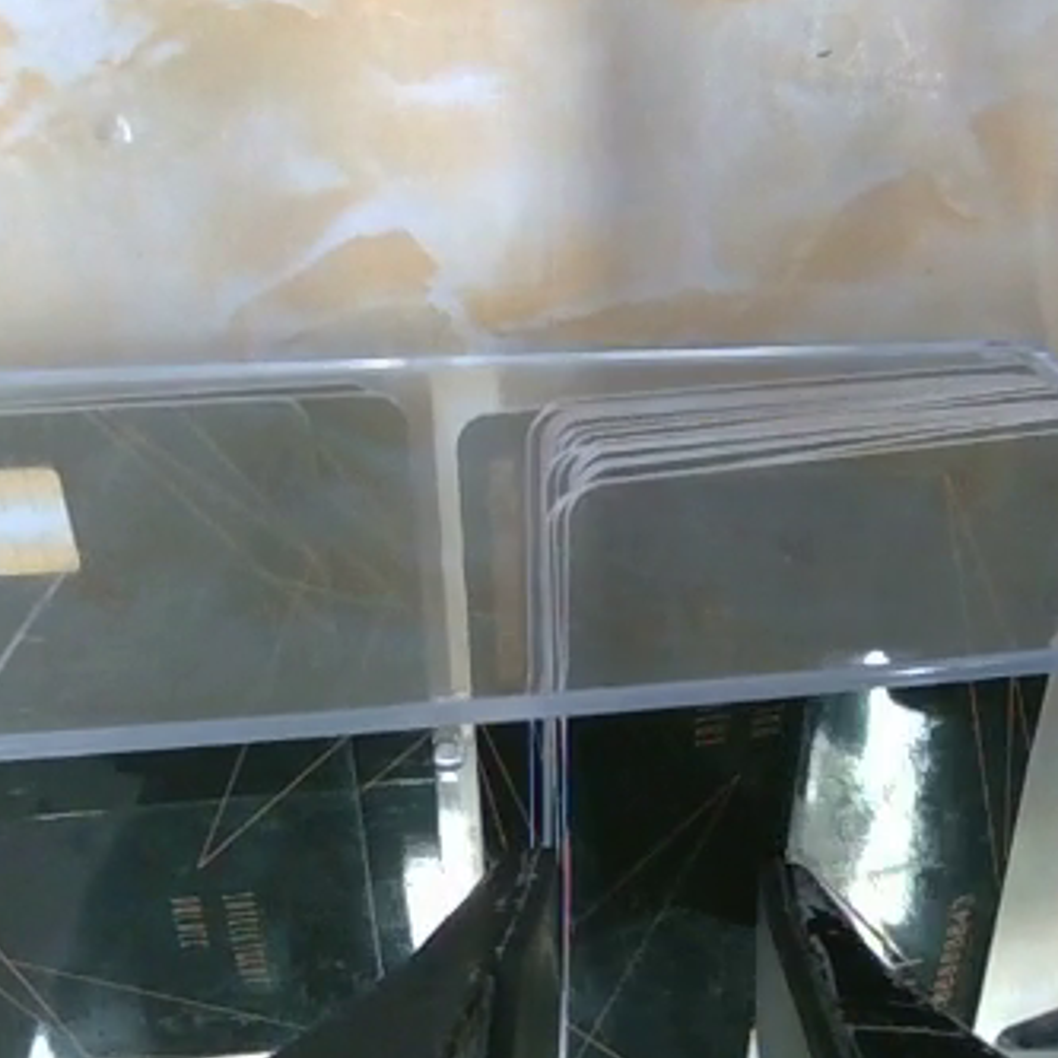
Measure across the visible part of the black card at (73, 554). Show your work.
True size ≈ 3.2 cm
Edge pixels: (63, 407), (85, 727)
Size in the image = √((85 − 63)² + (727 − 407)²) = 321 px
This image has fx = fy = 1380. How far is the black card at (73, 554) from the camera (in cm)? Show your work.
Distance from the camera = focal length × true size / size in the image = 1380 × 3.2 / 321 = 13.8 cm
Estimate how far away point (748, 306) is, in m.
0.138
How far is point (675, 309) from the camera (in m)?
0.137
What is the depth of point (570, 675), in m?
0.128
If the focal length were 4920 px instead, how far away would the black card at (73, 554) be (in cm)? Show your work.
Distance from the camera = focal length × true size / size in the image = 4920 × 3.2 / 321 = 49.0 cm
